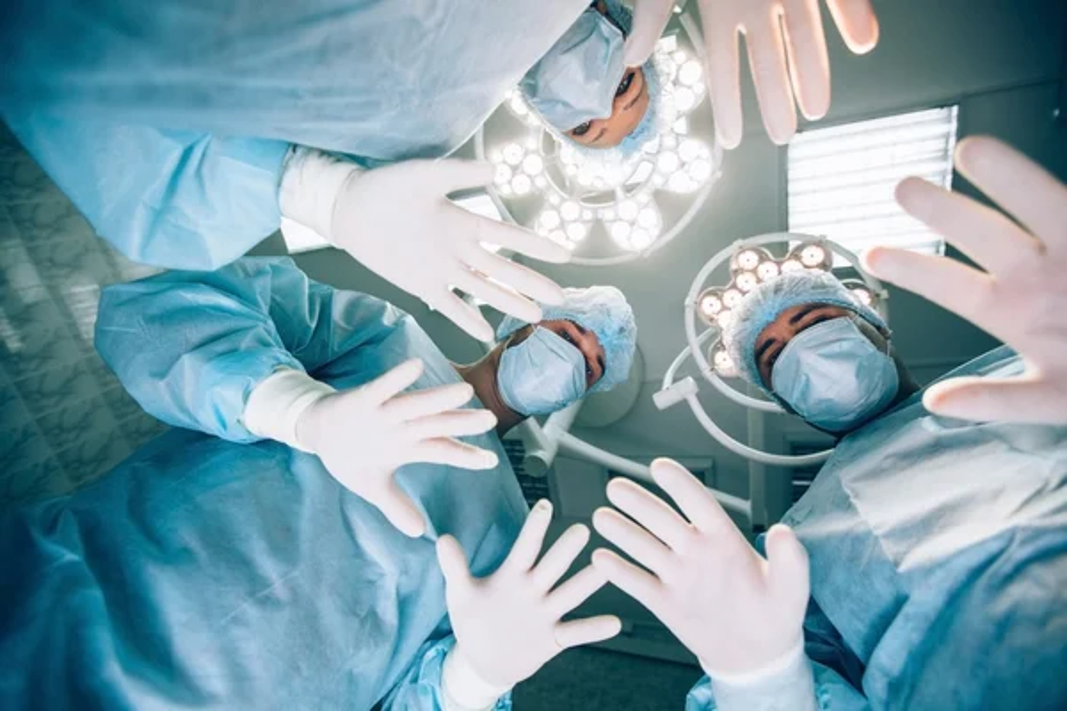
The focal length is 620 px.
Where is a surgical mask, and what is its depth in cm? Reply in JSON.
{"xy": [834, 375], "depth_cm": 73.7}
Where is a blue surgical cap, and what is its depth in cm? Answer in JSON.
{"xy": [779, 303], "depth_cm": 82.1}
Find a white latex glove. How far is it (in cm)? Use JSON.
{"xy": [422, 233], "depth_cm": 59.5}
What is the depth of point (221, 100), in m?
0.486
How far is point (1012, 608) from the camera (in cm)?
49.4
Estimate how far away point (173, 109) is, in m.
0.483
